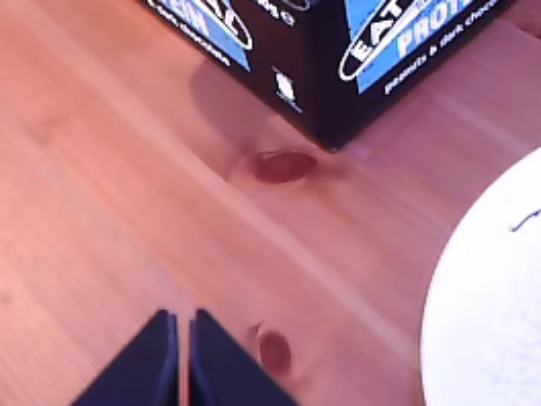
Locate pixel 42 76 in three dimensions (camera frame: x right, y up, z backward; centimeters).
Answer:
(-11.5, 6.3, -45.5)

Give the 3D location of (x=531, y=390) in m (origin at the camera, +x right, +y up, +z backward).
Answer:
(0.085, -0.061, -0.323)

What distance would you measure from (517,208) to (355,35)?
0.279 feet

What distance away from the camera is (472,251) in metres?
0.327

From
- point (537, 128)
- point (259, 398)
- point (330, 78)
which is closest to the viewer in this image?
point (259, 398)

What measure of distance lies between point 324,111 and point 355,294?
2.87 inches

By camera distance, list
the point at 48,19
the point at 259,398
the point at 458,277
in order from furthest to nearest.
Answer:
the point at 48,19, the point at 458,277, the point at 259,398

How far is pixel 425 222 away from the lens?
0.372 m

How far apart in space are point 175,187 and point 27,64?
0.395 ft

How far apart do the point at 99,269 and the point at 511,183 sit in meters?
0.167

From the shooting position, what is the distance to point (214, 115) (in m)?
0.421

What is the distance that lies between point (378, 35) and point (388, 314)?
10.6cm

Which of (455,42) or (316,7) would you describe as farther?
(455,42)

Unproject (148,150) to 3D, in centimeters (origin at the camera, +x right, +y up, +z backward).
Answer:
(-5.5, 2.4, -41.7)

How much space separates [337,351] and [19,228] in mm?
153

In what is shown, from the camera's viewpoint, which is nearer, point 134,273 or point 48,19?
point 134,273

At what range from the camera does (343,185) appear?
1.271 feet

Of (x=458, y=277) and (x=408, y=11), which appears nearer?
(x=458, y=277)

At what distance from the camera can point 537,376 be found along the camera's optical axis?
32.5cm

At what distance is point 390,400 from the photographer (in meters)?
0.335

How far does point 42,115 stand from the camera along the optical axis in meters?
0.441

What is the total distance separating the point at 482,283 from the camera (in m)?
0.331

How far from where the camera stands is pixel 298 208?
38.6cm
